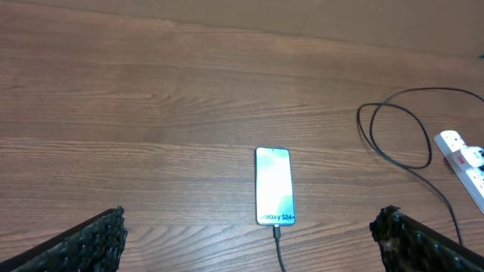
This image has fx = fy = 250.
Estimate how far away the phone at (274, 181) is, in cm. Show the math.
Actual size ≈ 15.7 cm
Opposite edges: (274, 148), (276, 224)
Size in the image = √((276 - 274)² + (224 - 148)²) = 76 px
Distance from the camera = focal length × actual size / size in the image = 250 × 15.7 / 76 = 51.6 cm
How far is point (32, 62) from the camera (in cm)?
52.7
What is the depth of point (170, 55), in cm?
60.7
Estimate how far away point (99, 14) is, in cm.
62.6
